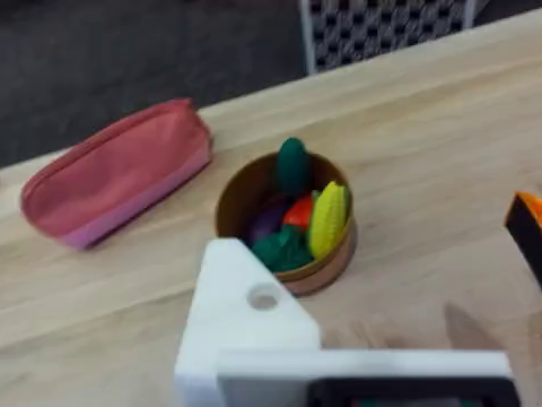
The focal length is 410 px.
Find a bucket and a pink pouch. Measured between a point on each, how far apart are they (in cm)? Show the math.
Bucket: at (285, 231), depth ≈ 44.0 cm
Pink pouch: at (115, 170), depth ≈ 51.1 cm
Difference in the image plane ≈ 22.7 cm
Depth difference = 51.1 - 44.0 = 7.1 cm
Distance = √(difference in the image plane² + depth difference²) = √(22.7² + 7.1²) = 23.8 cm
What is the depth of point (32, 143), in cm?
200.2
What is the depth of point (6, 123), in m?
2.11
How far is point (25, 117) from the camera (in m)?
2.12
